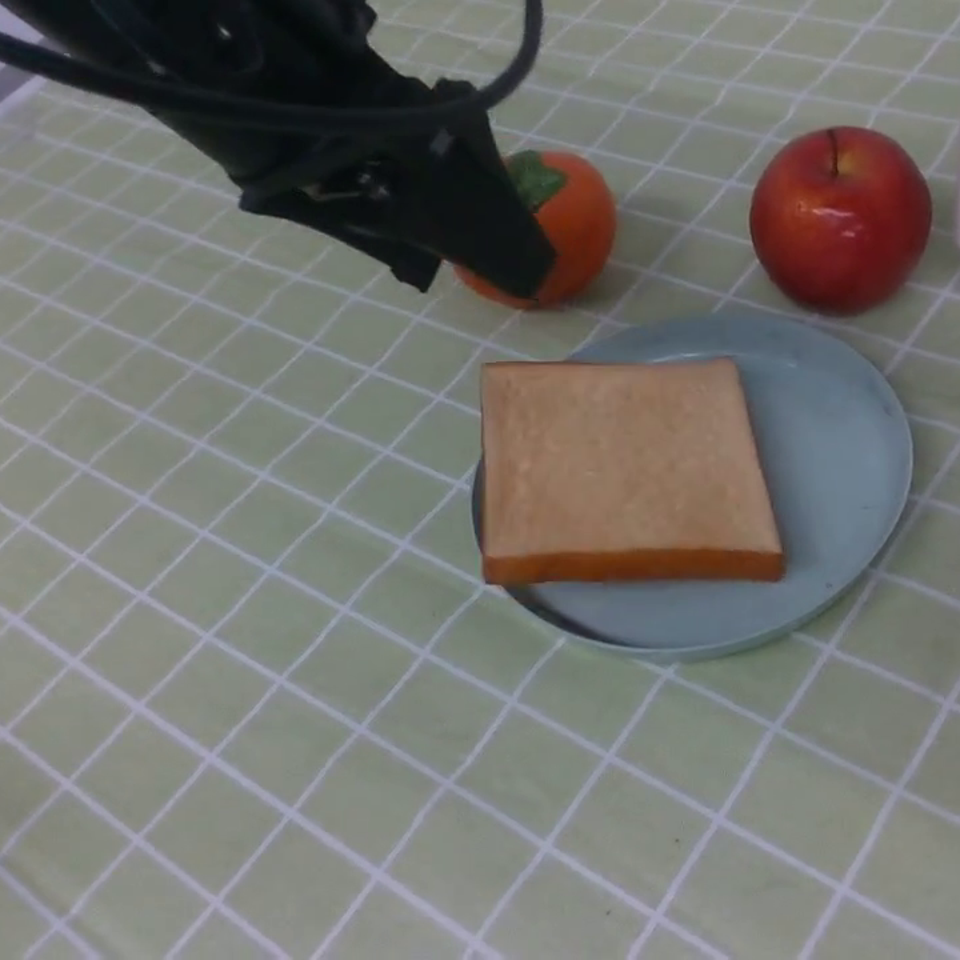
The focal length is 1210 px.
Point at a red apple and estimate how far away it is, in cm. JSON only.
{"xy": [839, 215], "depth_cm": 52.0}
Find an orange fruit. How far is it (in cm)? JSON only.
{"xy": [560, 184], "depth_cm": 59.3}
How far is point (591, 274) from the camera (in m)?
0.609
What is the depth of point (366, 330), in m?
0.653
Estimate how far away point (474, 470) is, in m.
0.564
